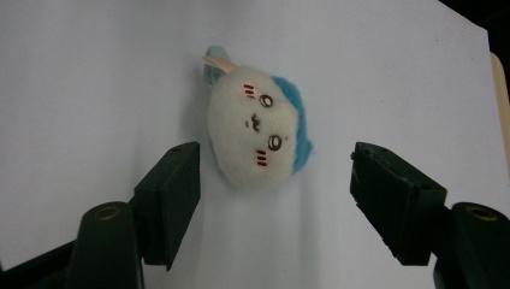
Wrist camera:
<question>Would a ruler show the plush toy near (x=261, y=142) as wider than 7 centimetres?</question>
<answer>no</answer>
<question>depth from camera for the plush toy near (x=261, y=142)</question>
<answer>around 4.7 inches</answer>
